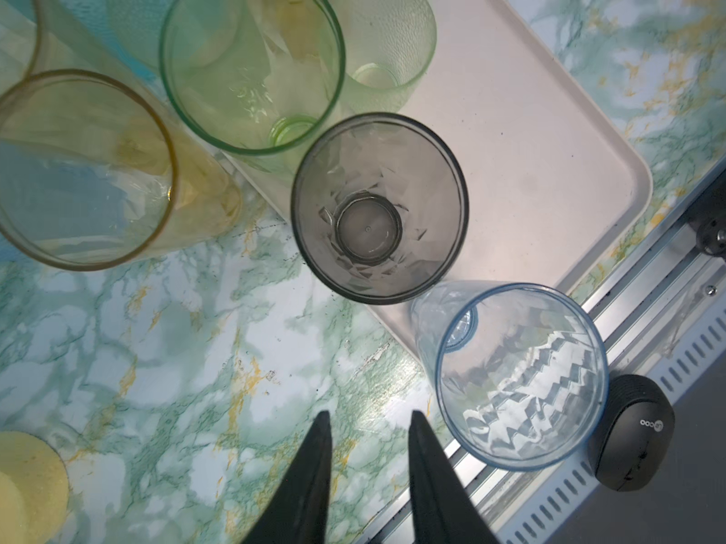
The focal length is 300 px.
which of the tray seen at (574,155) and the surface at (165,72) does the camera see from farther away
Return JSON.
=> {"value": "tray seen at (574,155)"}
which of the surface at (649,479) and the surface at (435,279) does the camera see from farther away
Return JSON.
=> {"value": "surface at (649,479)"}
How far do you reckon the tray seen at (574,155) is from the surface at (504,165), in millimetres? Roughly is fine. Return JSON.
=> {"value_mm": 67}
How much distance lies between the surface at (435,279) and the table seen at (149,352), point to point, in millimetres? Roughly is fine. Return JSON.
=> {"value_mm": 275}
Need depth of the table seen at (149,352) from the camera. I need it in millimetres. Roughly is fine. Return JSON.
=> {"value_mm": 283}
